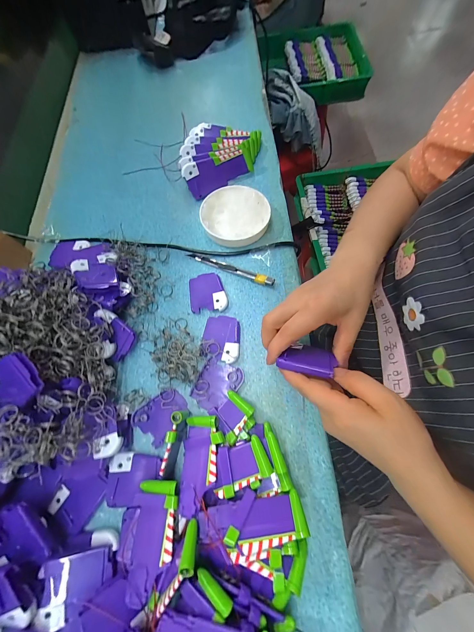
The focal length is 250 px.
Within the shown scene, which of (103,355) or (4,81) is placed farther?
(4,81)

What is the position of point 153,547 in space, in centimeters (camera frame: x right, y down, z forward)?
(-7.7, 21.4, 22.8)

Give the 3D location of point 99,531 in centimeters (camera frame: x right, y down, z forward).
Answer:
(-14.4, 22.7, 25.8)

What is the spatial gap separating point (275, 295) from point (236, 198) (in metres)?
0.17

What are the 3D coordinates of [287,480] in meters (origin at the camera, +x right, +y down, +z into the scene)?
(0.050, 0.164, 0.245)

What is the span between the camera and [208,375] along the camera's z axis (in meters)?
0.32

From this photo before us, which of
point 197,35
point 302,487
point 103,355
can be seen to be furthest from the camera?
point 197,35

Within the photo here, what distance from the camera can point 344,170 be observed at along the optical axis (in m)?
0.72

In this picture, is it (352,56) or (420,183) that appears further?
(352,56)

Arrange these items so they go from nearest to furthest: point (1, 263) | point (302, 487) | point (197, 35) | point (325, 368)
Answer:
1. point (325, 368)
2. point (302, 487)
3. point (1, 263)
4. point (197, 35)

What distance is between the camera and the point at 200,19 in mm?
586

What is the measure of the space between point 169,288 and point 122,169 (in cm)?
26.6

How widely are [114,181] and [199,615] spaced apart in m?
0.57

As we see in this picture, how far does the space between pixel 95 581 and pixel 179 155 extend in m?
0.56

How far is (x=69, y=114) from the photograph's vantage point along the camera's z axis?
20.19 inches

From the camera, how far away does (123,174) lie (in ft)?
1.47

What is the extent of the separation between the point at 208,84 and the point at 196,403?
29.46 inches

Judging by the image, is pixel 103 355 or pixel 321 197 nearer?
pixel 103 355

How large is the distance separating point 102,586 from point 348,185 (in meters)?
0.93

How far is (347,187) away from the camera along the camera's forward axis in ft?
2.40

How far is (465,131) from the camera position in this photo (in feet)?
0.78

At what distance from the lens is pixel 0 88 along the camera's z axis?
3.079ft

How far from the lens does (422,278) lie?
238 mm
